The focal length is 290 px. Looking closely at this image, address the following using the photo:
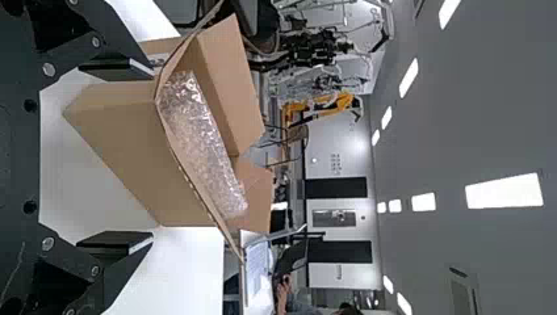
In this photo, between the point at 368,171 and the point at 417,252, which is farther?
the point at 368,171

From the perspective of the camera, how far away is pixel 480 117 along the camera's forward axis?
123.48 inches

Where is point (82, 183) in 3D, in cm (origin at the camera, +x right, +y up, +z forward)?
(-23.3, -3.2, 33.4)

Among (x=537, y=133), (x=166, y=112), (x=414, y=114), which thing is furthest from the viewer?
(x=414, y=114)

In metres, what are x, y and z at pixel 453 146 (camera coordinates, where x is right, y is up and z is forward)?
(2.350, 0.131, 3.800)

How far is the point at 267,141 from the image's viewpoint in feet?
16.287

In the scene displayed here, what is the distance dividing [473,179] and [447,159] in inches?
28.56

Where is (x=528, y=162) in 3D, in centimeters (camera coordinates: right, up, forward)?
(216.1, -5.2, 243.9)

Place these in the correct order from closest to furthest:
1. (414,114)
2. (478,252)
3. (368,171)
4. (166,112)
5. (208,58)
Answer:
(166,112) < (208,58) < (478,252) < (414,114) < (368,171)

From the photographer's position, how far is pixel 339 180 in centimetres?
847.9

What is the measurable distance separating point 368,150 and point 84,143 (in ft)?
27.652

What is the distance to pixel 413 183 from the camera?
5580 millimetres

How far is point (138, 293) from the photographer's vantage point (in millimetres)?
422

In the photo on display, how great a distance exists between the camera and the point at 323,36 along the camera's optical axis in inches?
114.57

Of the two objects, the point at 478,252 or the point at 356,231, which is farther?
the point at 356,231

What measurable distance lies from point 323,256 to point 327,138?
3.570 meters

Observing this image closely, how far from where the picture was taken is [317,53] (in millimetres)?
3088

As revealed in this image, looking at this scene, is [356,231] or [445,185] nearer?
[445,185]

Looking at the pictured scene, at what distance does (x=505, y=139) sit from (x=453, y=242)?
6.039ft

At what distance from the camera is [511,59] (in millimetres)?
2582

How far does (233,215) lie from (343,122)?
27.331ft

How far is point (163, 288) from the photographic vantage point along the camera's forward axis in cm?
47.9

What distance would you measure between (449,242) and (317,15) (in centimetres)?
496.2
